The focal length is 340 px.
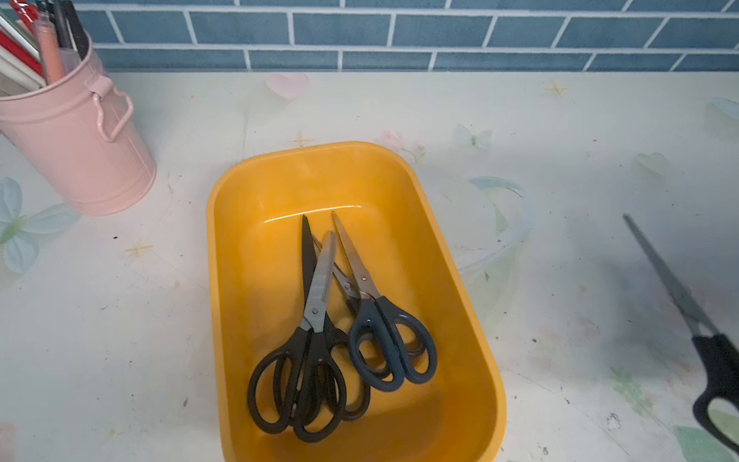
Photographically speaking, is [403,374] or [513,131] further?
[513,131]

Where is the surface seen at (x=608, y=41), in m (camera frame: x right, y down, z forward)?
(0.301, -0.222, 0.499)

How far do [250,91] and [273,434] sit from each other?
35.8cm

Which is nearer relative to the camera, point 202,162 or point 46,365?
point 46,365

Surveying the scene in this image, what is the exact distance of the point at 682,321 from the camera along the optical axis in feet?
1.025

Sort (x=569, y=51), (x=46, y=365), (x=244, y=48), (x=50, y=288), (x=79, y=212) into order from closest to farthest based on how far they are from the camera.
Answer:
(x=46, y=365)
(x=50, y=288)
(x=79, y=212)
(x=244, y=48)
(x=569, y=51)

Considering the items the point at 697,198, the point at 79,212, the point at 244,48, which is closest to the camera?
the point at 79,212

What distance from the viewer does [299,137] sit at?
0.386 m

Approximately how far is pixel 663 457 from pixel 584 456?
58mm

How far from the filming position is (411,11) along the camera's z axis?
0.443 meters

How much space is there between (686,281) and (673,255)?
0.025 metres

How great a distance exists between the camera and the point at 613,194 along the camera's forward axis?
0.385 metres

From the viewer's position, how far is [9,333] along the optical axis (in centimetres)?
23.8

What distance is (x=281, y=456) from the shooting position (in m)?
0.217

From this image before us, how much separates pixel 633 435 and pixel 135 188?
1.493 feet

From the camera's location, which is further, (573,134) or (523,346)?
(573,134)

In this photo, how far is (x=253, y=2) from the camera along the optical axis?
0.414m

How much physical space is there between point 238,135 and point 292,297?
19.7cm

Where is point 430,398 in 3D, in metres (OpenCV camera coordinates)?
(0.045, 0.118, 0.250)

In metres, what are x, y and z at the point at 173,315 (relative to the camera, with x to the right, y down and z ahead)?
(-0.162, 0.065, 0.261)

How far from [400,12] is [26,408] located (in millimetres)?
513

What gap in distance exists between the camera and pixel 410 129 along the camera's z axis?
0.410 metres

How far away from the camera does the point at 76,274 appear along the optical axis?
269 millimetres
